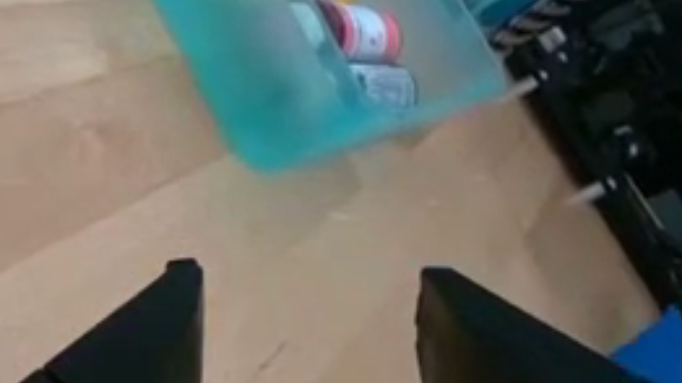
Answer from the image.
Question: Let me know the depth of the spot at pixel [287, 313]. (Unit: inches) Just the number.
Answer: 13.2

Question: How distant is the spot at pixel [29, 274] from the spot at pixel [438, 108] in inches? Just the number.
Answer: 10.0

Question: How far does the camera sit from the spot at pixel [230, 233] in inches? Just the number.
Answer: 12.9

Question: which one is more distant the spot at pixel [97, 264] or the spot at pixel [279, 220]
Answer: spot at pixel [279, 220]

